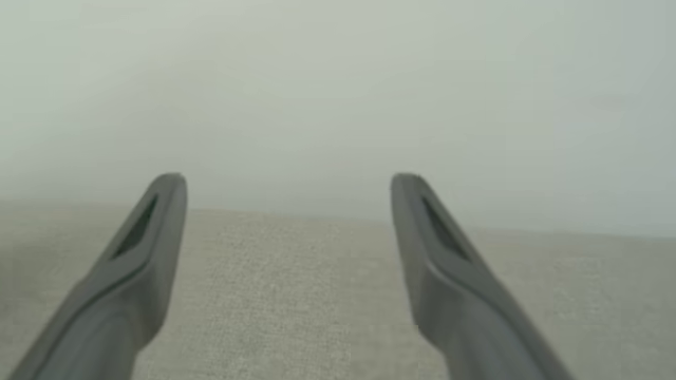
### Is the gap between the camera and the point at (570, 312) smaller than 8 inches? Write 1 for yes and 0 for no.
0

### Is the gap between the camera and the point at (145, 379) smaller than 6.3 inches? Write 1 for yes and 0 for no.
0

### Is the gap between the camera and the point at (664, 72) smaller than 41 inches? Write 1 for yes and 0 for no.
1

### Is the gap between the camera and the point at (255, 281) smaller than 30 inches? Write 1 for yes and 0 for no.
1

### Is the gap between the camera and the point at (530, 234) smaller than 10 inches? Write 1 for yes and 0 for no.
0

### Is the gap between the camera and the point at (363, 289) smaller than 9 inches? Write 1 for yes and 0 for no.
0

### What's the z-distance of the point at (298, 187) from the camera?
26.3 inches

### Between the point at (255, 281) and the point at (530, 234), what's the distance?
9.5 inches

